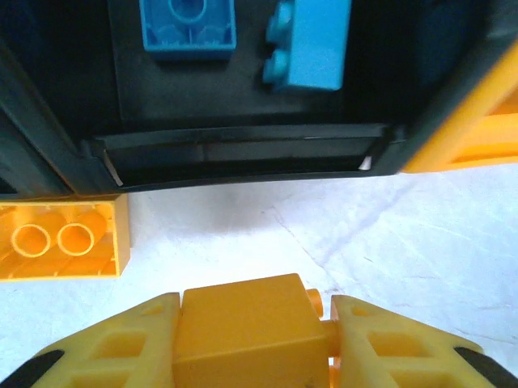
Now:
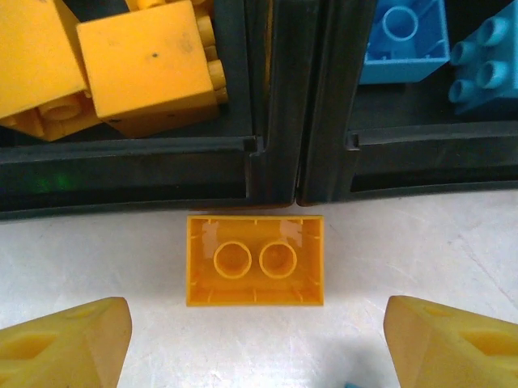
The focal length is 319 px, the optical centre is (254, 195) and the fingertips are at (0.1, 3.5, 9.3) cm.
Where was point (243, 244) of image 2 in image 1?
[40, 226]
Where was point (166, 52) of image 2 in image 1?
out of view
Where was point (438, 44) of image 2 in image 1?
[227, 27]
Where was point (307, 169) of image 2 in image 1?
[56, 173]
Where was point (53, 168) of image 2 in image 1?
out of view
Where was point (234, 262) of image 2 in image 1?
[33, 242]
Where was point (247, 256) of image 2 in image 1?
[45, 237]
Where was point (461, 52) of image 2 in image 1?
[269, 30]
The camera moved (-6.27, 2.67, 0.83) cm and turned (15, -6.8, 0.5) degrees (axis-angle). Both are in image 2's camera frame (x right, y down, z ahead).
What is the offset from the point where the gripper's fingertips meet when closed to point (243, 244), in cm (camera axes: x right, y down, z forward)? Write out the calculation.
Same point in image 1: (40, 226)
Lens distortion: small
Without the rotation = (40, 226) rotated by (-15, 6.8, -0.5) degrees = (81, 311)
Parallax in x = 81 - 243 = -162 px
Pixels from centre = 81 - 254 = -173 px
Depth = (focal length × move right - pixels from centre × move ahead) / parallax = (319 × (-6.27) - (-173) × 0.83) / (-162) = (-2000.13 - (-143.59)) / (-162) = -1856.54 / (-162) = 11.5 cm
Right of the camera = (x - centre x) × depth / focal length = (243 - 254) × 11.5 / 319 = -0.4 cm
Down from the camera = (y - centre y) × depth / focal length = (244 - 195) × 11.5 / 319 = 1.8 cm
Offset = (right, down, depth) - fingertips = (-0.4, 1.8, 11.5) - (0.1, 3.5, 9.3) = (-0.5, -1.7, 2.2) cm
Between the fingers? no
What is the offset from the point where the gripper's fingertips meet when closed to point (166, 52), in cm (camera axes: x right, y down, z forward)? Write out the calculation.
Same point in image 1: out of view, so can't triangulate
Estimated depth ≈ 10.2 cm
Right of the camera = (x - centre x) × depth / focal length = (166 - 254) × 10.2 / 319 = -2.8 cm
Down from the camera = (y - centre y) × depth / focal length = (52 - 195) × 10.2 / 319 = -4.6 cm
Offset = (right, down, depth) - fingertips = (-2.8, -4.6, 10.2) - (0.1, 3.5, 9.3) = (-2.9, -8.1, 0.9) cm
Between the fingers? no
